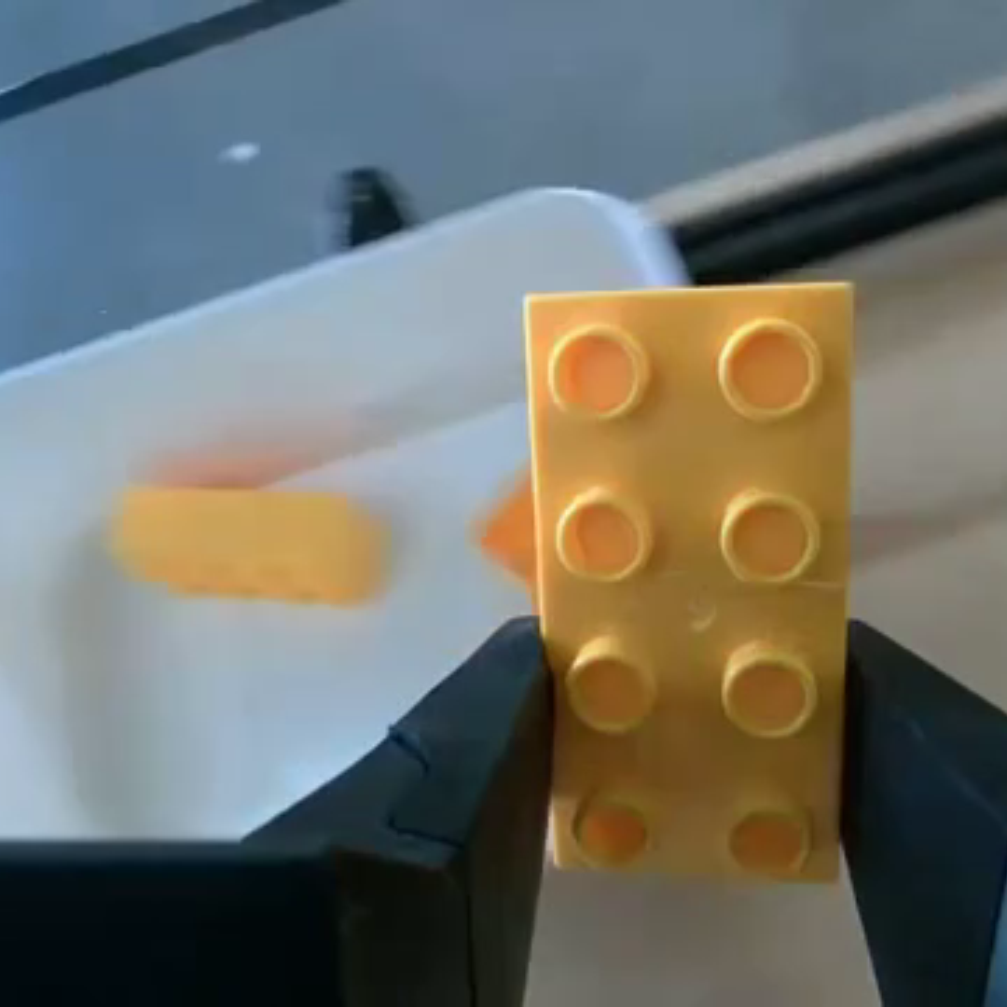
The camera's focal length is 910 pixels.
Work out how long the block at x=689, y=379 is.
1) 2.6 cm 2) 3.9 cm 3) 5.9 cm
3) 5.9 cm

From this photo, how wide is the block at x=689, y=379?
1) 3.0 cm 2) 1.4 cm
1) 3.0 cm

What's the camera depth reading for the block at x=689, y=379?
1) 4.9 cm 2) 8.7 cm
2) 8.7 cm

